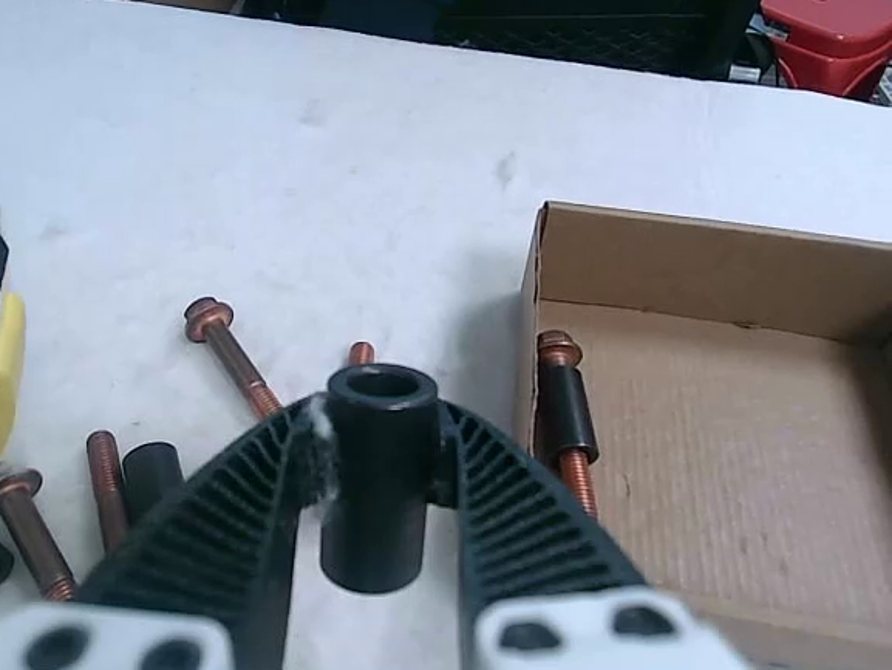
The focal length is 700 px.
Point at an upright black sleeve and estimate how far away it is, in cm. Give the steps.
Location: (384, 446)
Endpoints: (358, 591), (388, 364)
Size in pixels = sqrt((388 - 358)^2 + (591 - 364)^2) = 229 px
Actual size ≈ 4.1 cm
Depth = focal length * actual size / size in pixels = 700 * 4.1 / 229 = 12.5 cm
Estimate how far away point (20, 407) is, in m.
0.26
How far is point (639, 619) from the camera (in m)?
0.08
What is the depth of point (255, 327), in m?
0.29
